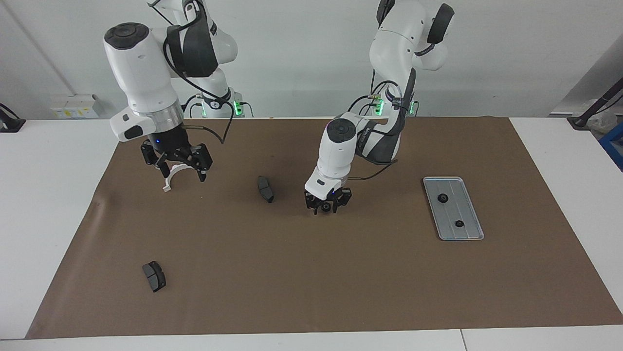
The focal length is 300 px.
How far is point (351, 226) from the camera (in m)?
0.960
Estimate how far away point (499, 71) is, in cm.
185.5
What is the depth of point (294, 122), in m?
1.236
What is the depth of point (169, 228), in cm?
94.2
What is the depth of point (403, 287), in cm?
85.1
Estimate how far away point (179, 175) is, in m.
1.061
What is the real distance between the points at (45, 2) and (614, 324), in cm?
248.7
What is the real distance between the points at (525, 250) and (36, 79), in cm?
253.0
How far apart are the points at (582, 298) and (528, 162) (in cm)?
49.4
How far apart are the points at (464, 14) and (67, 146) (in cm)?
191.6
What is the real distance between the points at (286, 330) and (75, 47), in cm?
181.6
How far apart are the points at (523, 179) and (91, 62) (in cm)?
219.7
